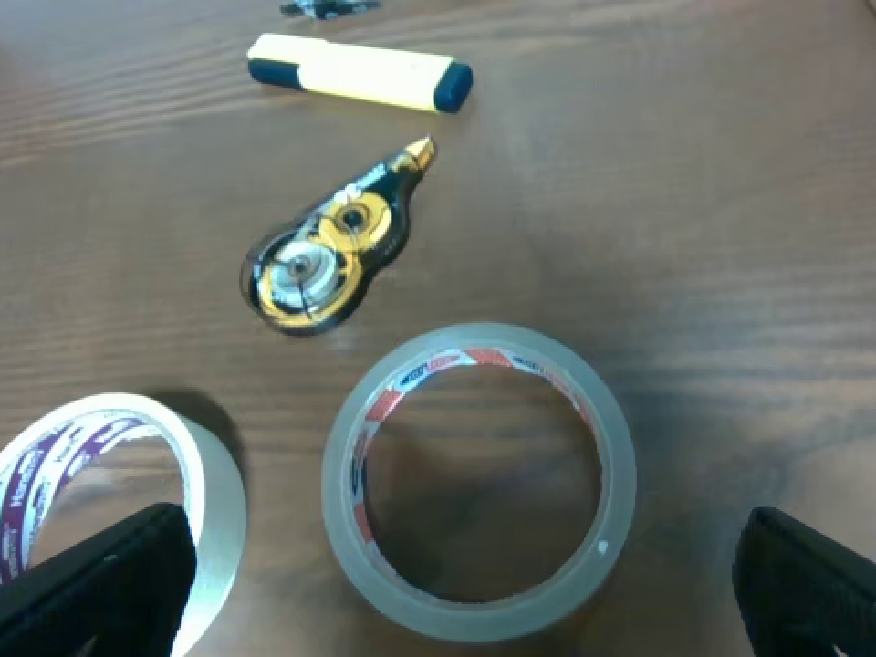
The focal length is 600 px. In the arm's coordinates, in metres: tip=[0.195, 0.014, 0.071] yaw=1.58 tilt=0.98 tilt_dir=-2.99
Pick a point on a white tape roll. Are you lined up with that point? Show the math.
White tape roll: pixel (103, 420)
Spot straight below the gripper: (514, 586)
Error right in the image ≈ -0.141 m
Error up in the image ≈ 0.054 m
Image right, in the arm's axes = (cos(yaw), sin(yaw)) = (cos(1.58), sin(1.58)) = (-0.009, 1.000)
Image up, in the arm's axes = (-sin(yaw), cos(yaw)) = (-1.000, -0.009)
Move = error right · image right + error up · image up = -0.141 · (-0.009, 1.000) + 0.054 · (-1.000, -0.009) = (-0.053, -0.141) m
Goal = tip + move = (0.195, 0.014) + (-0.053, -0.141) = (0.142, -0.127) m
Distance to move = √((-0.053)² + (-0.141)²) = 0.151 m
Lined up (within 0.02 m)? 0.151 ≥ 0.02, so no
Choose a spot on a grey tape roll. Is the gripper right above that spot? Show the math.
Grey tape roll: pixel (504, 345)
Spot straight below the gripper: (514, 586)
Error right in the image ≈ 0.000 m
Error up in the image ≈ 0.072 m
Image right, in the arm's axes = (cos(yaw), sin(yaw)) = (cos(1.58), sin(1.58)) = (-0.009, 1.000)
Image up, in the arm's axes = (-sin(yaw), cos(yaw)) = (-1.000, -0.009)
Move = error right · image right + error up · image up = 0.000 · (-0.009, 1.000) + 0.072 · (-1.000, -0.009) = (-0.072, -0.001) m
Goal = tip + move = (0.195, 0.014) + (-0.072, -0.001) = (0.123, 0.013) m
Distance to move = √((-0.072)² + (-0.001)²) = 0.072 m
Lined up (within 0.02 m)? 0.072 ≥ 0.02, so no
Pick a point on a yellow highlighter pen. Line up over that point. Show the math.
Yellow highlighter pen: pixel (415, 81)
Spot straight below the gripper: (514, 586)
Error right in the image ≈ -0.035 m
Error up in the image ≈ 0.205 m
Image right, in the arm's axes = (cos(yaw), sin(yaw)) = (cos(1.58), sin(1.58)) = (-0.009, 1.000)
Image up, in the arm's axes = (-sin(yaw), cos(yaw)) = (-1.000, -0.009)
Move = error right · image right + error up · image up = -0.035 · (-0.009, 1.000) + 0.205 · (-1.000, -0.009) = (-0.205, -0.037) m
Goal = tip + move = (0.195, 0.014) + (-0.205, -0.037) = (-0.010, -0.023) m
Distance to move = √((-0.205)² + (-0.037)²) = 0.208 m
Already lined up (within 0.02 m)? 0.208 ≥ 0.02, so no
